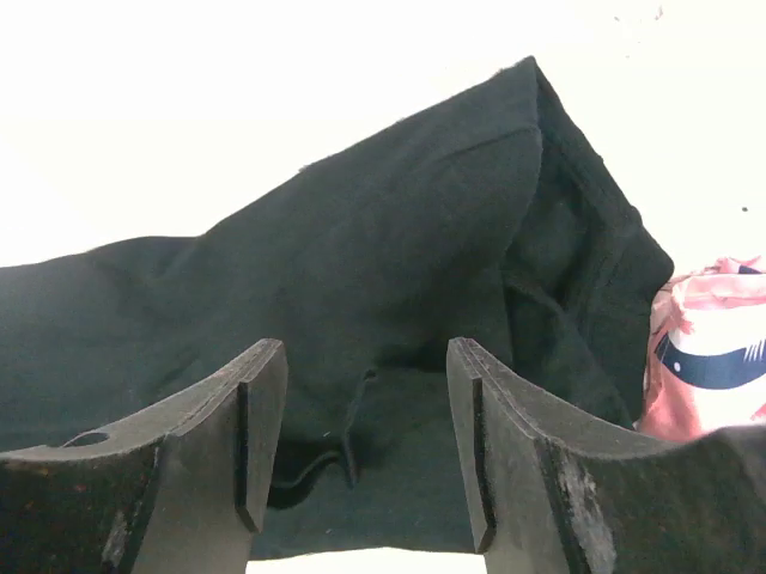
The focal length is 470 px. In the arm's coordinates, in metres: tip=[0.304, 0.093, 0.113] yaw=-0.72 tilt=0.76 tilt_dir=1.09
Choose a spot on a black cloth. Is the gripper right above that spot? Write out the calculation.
Black cloth: pixel (395, 239)
Spot straight below the gripper: (408, 309)
Gap right in the picture ≈ -0.006 m
Gap up in the picture ≈ 0.032 m
Picture right, in the arm's axes = (cos(yaw), sin(yaw)) = (cos(-0.72), sin(-0.72)) = (0.752, -0.659)
Picture up, in the arm's axes = (-sin(yaw), cos(yaw)) = (0.659, 0.752)
Move = gap right × picture right + gap up × picture up = -0.006 × (0.752, -0.659) + 0.032 × (0.659, 0.752) = (0.017, 0.028) m
New position = tip + move = (0.304, 0.093) + (0.017, 0.028) = (0.321, 0.121) m
Length of the move = √(0.017² + 0.028²) = 0.033 m
Lined up (within 0.02 m)? 0.033 ≥ 0.02, so no
